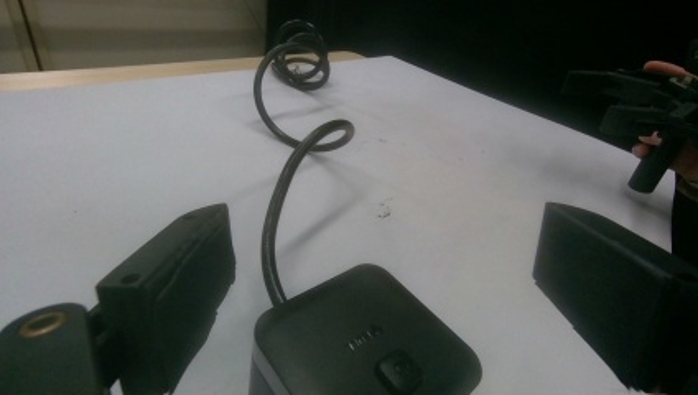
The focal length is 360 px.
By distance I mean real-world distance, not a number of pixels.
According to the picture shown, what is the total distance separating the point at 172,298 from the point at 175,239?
13 millimetres

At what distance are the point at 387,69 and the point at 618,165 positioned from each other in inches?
14.38

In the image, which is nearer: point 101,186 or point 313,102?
point 101,186

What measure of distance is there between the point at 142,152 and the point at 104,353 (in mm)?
261

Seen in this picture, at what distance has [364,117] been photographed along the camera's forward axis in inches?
16.62

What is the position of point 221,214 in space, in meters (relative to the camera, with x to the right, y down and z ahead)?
(-0.031, 0.004, 0.088)

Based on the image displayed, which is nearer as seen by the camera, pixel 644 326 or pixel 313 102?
pixel 644 326

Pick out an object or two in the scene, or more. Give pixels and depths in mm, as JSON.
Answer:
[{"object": "block", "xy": [362, 341], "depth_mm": 117}]

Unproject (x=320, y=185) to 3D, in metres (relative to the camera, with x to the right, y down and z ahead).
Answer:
(-0.024, -0.010, 0.293)

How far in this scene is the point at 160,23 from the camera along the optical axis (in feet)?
4.574

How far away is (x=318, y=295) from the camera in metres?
0.130

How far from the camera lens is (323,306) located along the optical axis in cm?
12.6

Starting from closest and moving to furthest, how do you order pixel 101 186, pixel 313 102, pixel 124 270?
pixel 124 270 < pixel 101 186 < pixel 313 102

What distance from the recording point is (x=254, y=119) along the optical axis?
0.361 m

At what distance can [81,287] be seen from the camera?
0.582 ft

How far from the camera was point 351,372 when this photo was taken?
10.7 centimetres

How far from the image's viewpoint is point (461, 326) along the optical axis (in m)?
0.206

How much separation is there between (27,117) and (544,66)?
0.917 meters
